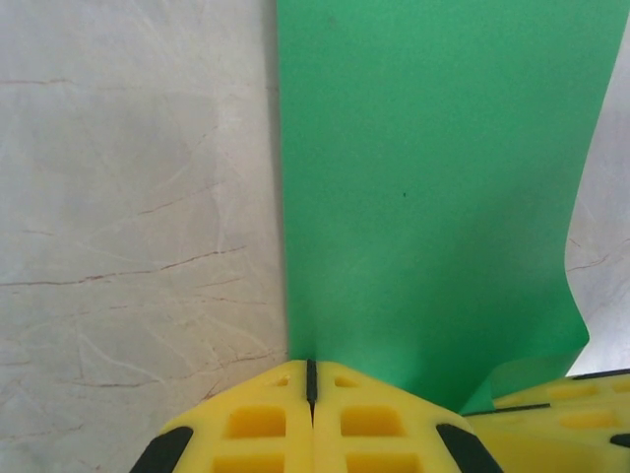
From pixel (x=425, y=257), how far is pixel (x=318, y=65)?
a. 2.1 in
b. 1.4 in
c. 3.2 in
a.
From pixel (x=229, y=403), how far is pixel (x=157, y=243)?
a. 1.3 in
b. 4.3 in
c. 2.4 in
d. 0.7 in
a.
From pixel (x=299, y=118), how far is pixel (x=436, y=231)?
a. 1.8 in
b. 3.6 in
a.
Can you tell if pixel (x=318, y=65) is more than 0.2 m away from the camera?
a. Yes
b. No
b.
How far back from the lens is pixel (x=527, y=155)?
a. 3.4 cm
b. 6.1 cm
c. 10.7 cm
c.
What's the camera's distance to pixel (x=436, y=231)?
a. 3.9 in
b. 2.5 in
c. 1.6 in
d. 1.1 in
a.
